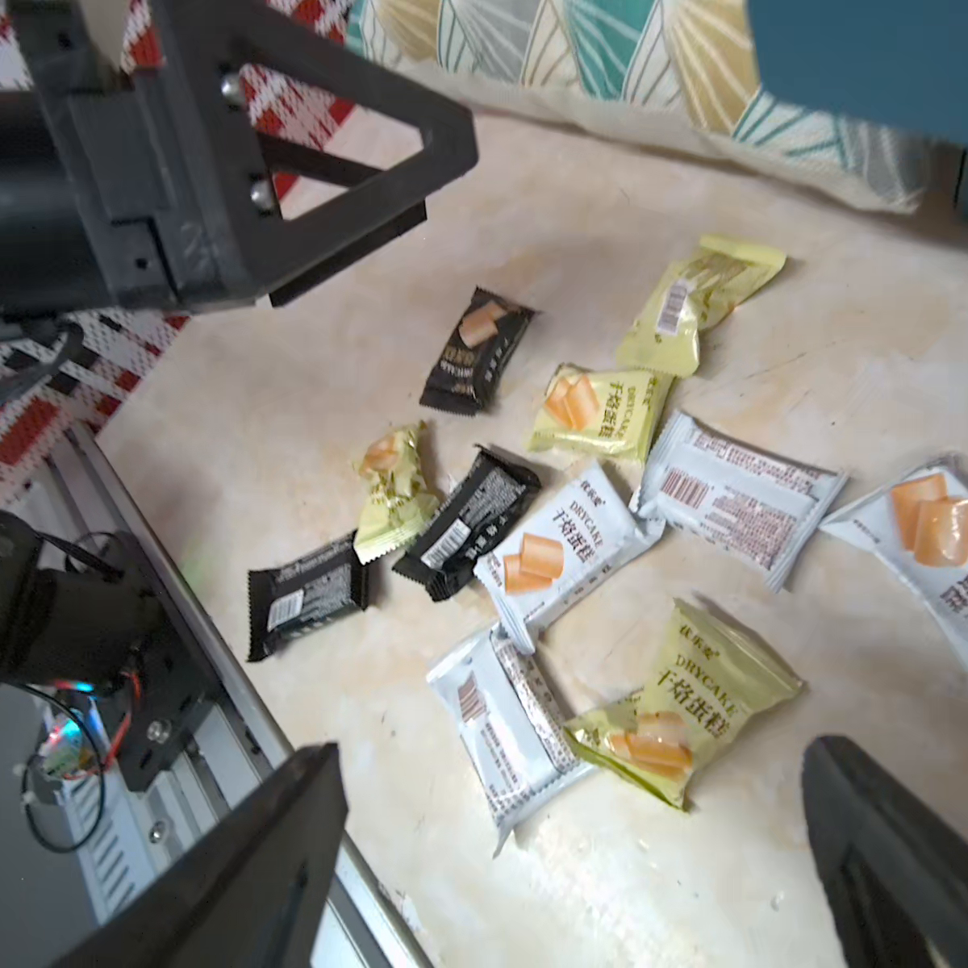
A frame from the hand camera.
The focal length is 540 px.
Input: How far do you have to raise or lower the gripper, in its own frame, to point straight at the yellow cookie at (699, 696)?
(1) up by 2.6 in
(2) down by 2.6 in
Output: 2
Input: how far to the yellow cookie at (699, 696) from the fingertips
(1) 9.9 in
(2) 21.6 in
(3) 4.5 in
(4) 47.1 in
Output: 3
